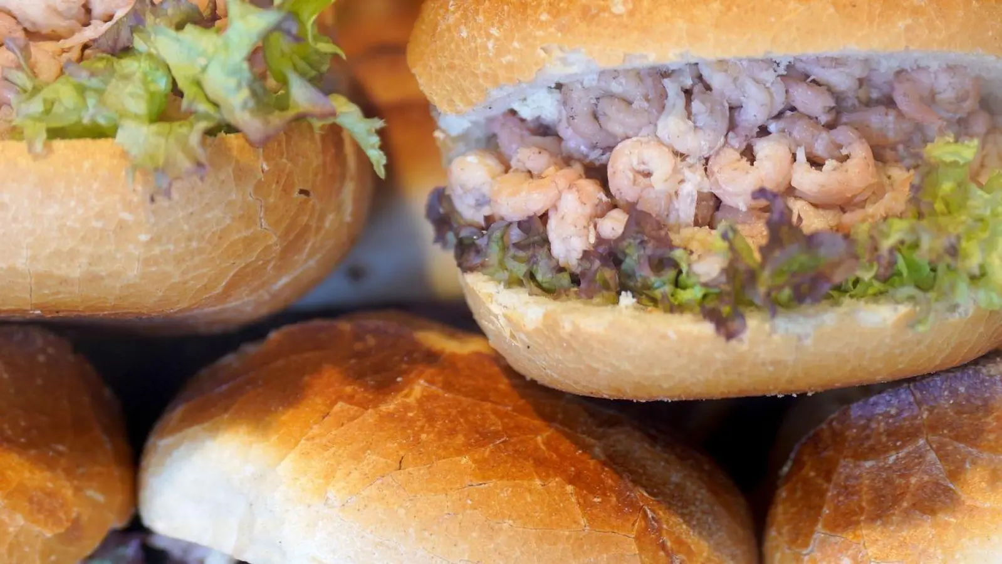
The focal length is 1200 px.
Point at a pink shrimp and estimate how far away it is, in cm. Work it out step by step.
Position in the image: (575, 220)
Edge pixels: (560, 264), (591, 179)
Size in the image = sqrt((591 - 560)^2 + (264 - 179)^2) = 90 px
Actual size ≈ 1.5 cm
Distance from the camera = focal length * actual size / size in the image = 1200 * 1.5 / 90 = 20.0 cm
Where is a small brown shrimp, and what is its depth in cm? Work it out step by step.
Position in the image: (609, 111)
Edge pixels: (563, 138), (662, 80)
Size in the image = sqrt((662 - 563)^2 + (138 - 80)^2) = 115 px
Actual size ≈ 1.9 cm
Distance from the camera = focal length * actual size / size in the image = 1200 * 1.9 / 115 = 19.8 cm
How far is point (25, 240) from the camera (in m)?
0.18
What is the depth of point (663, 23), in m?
0.17
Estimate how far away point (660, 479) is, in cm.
21.5
